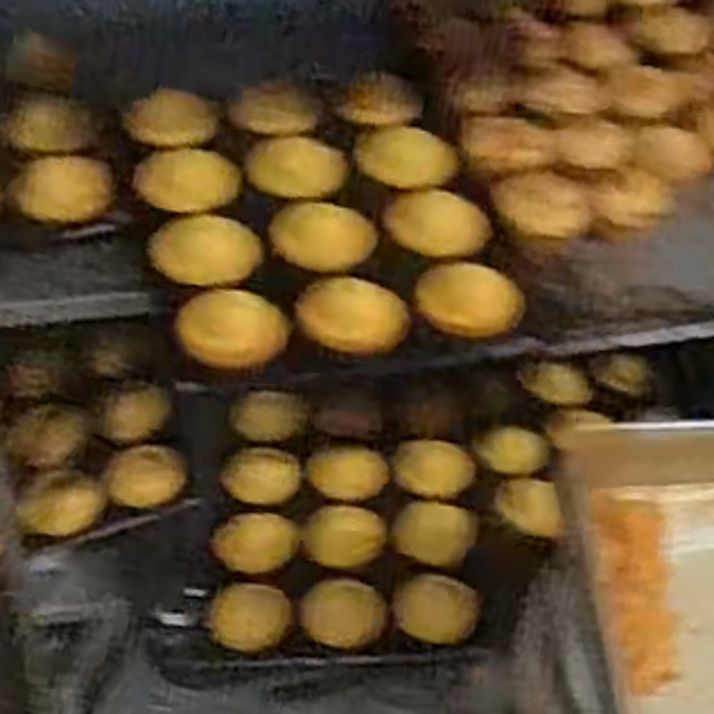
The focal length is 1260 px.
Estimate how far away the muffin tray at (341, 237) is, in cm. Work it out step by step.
Endpoints: (126, 114), (517, 324)
Actual span ≈ 32.8 cm
Span in the image = √((517 − 126)² + (324 − 114)²) = 444 px
Distance from the camera = focal length × actual span ÷ span in the image = 1260 × 32.8 ÷ 444 = 93.1 cm
